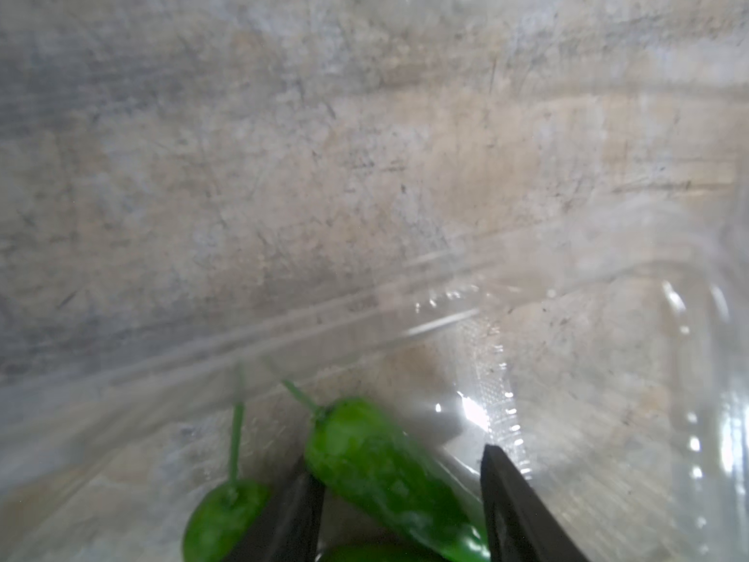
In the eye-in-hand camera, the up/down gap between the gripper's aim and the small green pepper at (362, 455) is 0.7 inches up.
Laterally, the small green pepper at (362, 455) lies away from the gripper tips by 0.4 inches left.
